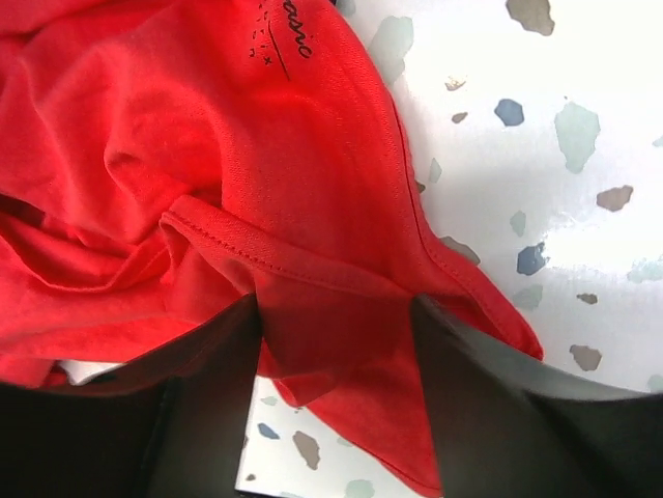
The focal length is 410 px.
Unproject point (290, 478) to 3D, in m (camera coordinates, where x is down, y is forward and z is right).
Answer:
(0.111, 0.201, -0.024)

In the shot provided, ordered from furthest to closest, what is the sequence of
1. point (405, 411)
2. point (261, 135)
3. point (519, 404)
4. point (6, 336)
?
1. point (6, 336)
2. point (405, 411)
3. point (261, 135)
4. point (519, 404)

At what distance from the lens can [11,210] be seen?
0.17 metres

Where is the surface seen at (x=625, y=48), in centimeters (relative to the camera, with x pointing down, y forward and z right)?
(-6.1, 11.8, 8.4)

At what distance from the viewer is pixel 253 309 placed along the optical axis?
0.13 metres

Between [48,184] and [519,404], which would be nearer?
[519,404]

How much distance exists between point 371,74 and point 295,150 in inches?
1.32

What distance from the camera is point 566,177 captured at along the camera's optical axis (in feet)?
0.43

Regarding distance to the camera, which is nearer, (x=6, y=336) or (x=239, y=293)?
(x=239, y=293)

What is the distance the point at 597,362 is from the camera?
0.462 ft

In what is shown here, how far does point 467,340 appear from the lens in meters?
0.10

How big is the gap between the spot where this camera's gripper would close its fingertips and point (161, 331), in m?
0.08

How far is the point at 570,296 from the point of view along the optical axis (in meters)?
0.14

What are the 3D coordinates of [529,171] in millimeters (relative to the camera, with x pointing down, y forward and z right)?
(-28, 134, 63)

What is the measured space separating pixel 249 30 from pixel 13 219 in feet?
0.43

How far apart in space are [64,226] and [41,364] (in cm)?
8.3

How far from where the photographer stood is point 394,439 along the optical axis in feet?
0.49

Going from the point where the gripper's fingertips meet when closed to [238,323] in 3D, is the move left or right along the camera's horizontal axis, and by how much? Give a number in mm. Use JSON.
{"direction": "left", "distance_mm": 27}

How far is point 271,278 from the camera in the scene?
0.410 ft

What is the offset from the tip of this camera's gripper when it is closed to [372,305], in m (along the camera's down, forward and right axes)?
(-0.001, -0.014, 0.012)

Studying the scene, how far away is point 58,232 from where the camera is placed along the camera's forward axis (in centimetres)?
17.1

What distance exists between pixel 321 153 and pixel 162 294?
87 mm

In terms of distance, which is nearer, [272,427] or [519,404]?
[519,404]

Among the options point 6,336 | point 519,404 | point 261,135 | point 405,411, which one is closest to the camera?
point 519,404

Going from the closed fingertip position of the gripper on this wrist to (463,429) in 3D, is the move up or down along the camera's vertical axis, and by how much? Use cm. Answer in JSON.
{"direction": "down", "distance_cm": 2.0}

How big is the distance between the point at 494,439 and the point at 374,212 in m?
0.08
